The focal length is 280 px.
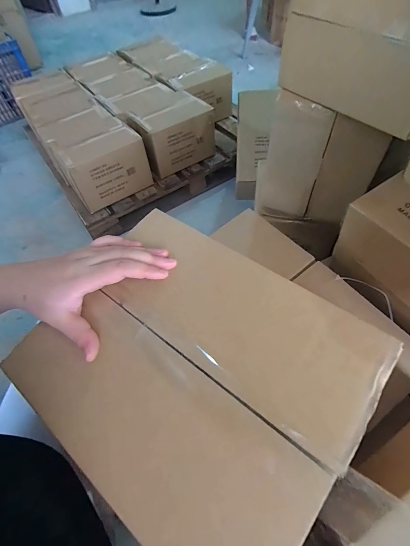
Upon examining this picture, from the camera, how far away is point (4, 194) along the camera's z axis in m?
1.58

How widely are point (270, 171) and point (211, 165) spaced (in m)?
0.71

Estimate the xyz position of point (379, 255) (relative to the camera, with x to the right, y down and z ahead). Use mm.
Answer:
(347, -35, 567)

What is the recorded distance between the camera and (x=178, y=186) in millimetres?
1322

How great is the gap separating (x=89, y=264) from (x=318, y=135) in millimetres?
574

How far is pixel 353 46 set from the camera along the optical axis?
51.0 centimetres

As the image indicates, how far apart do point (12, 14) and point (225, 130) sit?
5.585ft

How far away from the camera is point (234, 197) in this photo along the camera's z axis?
1376 millimetres

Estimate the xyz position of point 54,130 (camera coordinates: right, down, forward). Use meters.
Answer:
(-0.630, -0.595, 1.189)

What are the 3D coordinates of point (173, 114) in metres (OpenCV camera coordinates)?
(-0.134, -0.680, 1.218)

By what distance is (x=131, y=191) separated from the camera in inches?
48.04

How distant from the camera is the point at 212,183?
4.722 feet

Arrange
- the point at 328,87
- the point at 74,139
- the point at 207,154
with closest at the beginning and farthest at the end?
the point at 328,87 → the point at 74,139 → the point at 207,154

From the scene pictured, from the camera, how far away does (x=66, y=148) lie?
1.18m

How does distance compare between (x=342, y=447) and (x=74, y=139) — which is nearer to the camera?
(x=342, y=447)

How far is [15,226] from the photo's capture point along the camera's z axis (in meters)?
1.48

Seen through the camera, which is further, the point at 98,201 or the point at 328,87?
the point at 98,201

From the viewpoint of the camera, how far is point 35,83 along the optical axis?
1431 mm

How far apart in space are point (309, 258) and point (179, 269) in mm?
463

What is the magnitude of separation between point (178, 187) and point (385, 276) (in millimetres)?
991

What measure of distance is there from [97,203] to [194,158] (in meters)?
0.49

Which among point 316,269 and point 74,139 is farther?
point 74,139

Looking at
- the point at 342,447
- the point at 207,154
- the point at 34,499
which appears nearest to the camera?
the point at 342,447
